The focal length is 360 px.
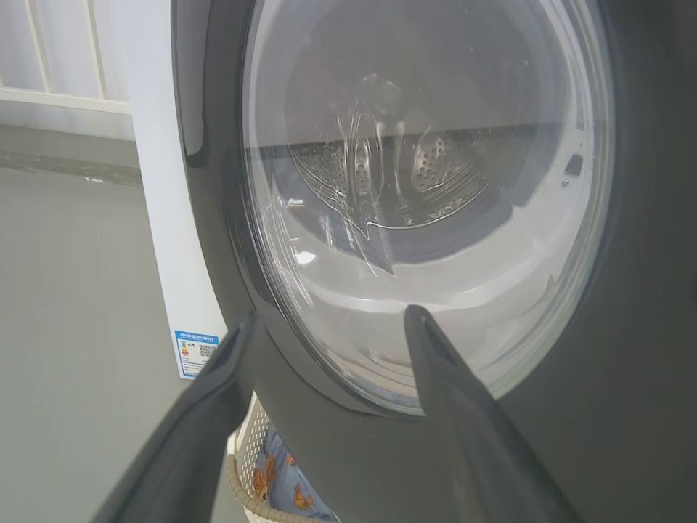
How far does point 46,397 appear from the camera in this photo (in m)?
0.532

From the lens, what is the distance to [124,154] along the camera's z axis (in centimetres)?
112.4

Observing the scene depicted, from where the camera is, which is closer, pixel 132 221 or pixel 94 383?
pixel 94 383

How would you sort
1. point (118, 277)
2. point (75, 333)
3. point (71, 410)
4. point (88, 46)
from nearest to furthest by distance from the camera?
point (71, 410), point (75, 333), point (118, 277), point (88, 46)

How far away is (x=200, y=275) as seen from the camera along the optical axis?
46.4cm

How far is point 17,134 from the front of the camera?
3.587ft

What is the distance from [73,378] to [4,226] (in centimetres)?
57.3

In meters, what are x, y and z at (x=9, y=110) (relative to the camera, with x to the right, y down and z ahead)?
(-1.073, -0.477, 1.074)

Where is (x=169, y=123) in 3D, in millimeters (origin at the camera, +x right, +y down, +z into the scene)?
(-186, -144, 368)

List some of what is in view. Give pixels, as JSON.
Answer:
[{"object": "door", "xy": [678, 218]}]

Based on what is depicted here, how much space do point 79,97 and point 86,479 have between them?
102.8 cm

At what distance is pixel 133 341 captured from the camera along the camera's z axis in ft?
2.101

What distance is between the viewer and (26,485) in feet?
1.424

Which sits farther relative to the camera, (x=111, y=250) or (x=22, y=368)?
(x=111, y=250)

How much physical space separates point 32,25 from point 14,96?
0.214 meters

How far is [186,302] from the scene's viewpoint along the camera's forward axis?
0.490m

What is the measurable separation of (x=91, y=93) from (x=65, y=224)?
40.2 centimetres

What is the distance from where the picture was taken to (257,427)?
472 mm
